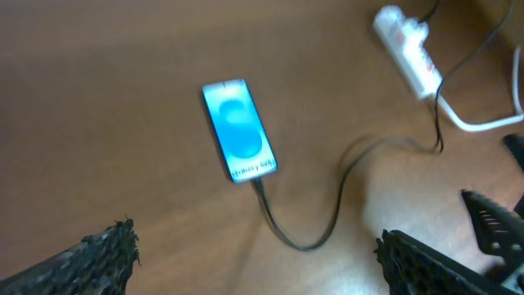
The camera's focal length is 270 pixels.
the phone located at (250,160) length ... 16.0 centimetres
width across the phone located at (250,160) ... 7.2 centimetres
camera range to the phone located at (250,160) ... 40.0 centimetres
